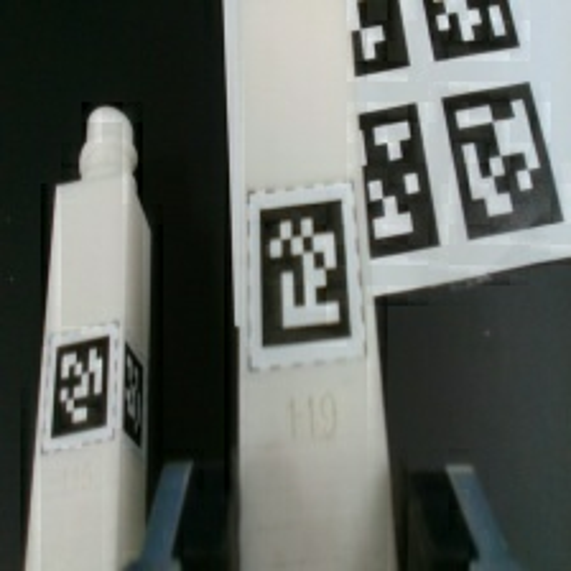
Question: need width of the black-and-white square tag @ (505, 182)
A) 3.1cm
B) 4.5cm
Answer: B)

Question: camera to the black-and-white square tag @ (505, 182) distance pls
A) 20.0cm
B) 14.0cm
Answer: A)

